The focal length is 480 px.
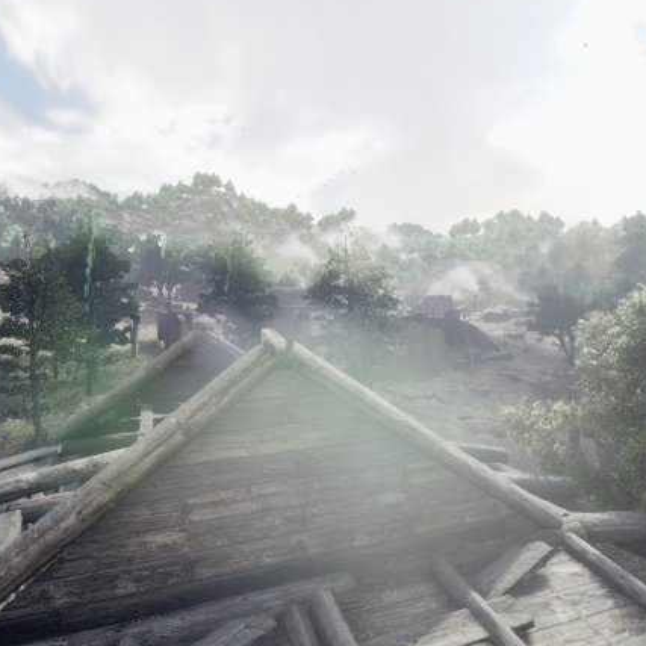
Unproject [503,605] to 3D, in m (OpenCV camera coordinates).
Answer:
(2.18, 3.46, 6.25)

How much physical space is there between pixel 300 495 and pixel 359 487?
0.83 m

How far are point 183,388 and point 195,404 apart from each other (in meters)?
14.1

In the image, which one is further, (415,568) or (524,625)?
(415,568)

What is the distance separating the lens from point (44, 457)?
11.9 meters

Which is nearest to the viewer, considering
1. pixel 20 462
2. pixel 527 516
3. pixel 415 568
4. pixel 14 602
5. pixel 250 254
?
pixel 14 602

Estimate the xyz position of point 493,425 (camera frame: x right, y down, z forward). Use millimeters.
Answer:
(10890, 6605, 32186)

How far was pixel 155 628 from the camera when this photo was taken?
5.56 meters

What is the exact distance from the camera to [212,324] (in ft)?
227

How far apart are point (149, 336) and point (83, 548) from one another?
190 ft

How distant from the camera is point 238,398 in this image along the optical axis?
604 cm

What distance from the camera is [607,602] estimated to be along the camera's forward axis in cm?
663

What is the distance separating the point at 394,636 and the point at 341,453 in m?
2.08

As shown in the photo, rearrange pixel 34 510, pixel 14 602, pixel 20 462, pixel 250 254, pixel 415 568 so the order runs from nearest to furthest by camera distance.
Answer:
pixel 14 602 → pixel 415 568 → pixel 34 510 → pixel 20 462 → pixel 250 254

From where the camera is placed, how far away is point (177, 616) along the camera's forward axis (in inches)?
224

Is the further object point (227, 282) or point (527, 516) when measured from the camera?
point (227, 282)

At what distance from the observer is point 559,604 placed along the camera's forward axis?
654 cm

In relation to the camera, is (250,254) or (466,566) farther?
(250,254)

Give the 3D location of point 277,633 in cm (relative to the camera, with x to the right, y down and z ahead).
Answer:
(-52, 343, 555)

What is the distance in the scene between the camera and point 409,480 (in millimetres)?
6968

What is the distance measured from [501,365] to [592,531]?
48378 millimetres

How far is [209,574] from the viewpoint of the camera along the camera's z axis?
6.06m

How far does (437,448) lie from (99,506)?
4.44 m
